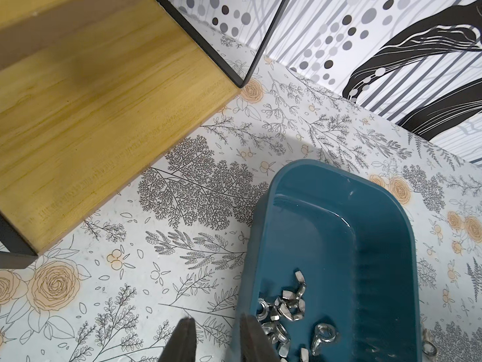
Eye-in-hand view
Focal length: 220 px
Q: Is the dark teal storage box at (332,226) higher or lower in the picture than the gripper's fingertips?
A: In the picture, the dark teal storage box at (332,226) appears higher than the gripper's fingertips.
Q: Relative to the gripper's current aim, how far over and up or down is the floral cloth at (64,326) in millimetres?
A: 125 mm left and 86 mm down should do it.
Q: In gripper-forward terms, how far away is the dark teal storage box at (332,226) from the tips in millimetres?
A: Estimated 169 mm.
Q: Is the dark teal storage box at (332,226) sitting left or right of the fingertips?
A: Right, judging by the image.
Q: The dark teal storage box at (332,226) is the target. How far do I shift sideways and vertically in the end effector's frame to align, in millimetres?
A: In the gripper's own frame, pointing the fingers straight at the dark teal storage box at (332,226) calls for a shift of 149 mm right and 65 mm down.
